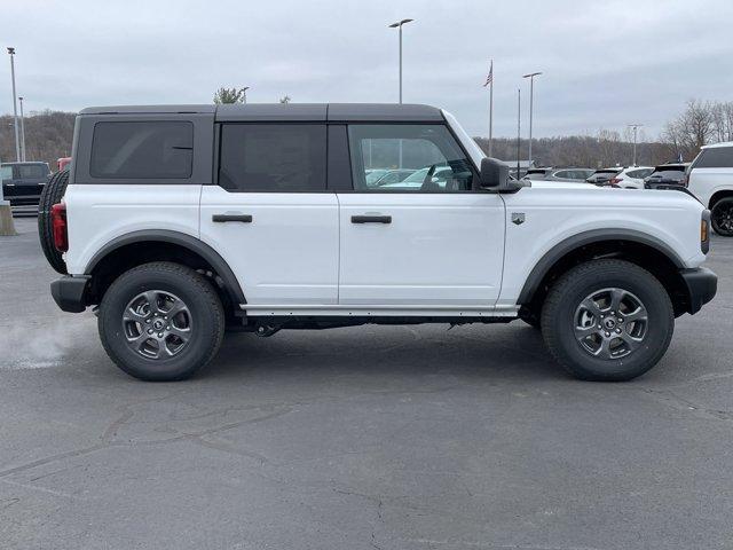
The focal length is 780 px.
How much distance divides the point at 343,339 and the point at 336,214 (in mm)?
1952

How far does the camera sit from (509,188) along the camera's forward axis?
5.35 meters

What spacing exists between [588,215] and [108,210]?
11.0 ft

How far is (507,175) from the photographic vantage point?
17.4 feet

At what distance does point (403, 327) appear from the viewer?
7.59 metres

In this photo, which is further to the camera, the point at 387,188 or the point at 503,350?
the point at 503,350

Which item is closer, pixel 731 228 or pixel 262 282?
pixel 262 282

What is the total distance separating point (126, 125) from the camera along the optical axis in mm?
5566

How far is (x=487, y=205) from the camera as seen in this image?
5.44 m

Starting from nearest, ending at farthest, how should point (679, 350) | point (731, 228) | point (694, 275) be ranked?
point (694, 275)
point (679, 350)
point (731, 228)

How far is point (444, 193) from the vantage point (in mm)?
5480

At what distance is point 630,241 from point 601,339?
0.72 meters

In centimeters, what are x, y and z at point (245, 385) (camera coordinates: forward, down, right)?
(561, 80, -87)

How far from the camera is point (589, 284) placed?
5461 mm

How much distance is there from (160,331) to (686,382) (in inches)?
149

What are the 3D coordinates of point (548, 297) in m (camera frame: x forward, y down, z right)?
(5.59, 0.16, 1.30)

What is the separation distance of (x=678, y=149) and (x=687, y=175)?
4688 cm

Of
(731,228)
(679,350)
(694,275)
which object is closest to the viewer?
(694,275)

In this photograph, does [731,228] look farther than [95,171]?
Yes

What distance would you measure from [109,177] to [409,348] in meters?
2.81

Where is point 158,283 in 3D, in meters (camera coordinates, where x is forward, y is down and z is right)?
(5.50, 0.06, -1.47)

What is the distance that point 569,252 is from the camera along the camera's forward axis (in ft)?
18.2

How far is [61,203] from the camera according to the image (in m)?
5.59
